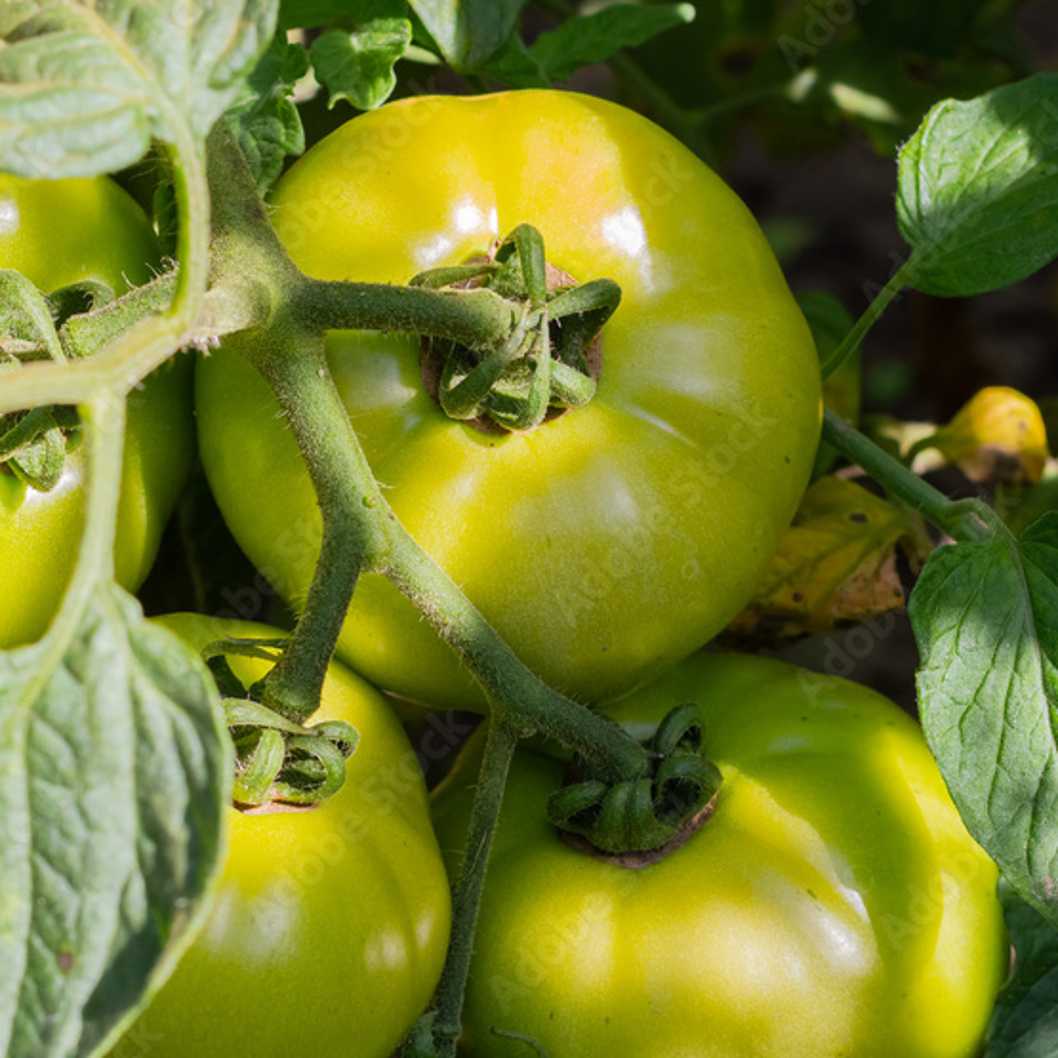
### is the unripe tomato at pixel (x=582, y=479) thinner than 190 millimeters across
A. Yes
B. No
A.

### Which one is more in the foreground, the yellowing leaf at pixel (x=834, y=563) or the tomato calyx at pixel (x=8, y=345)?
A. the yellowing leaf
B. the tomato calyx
B.

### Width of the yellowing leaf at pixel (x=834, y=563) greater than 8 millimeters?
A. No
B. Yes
B.

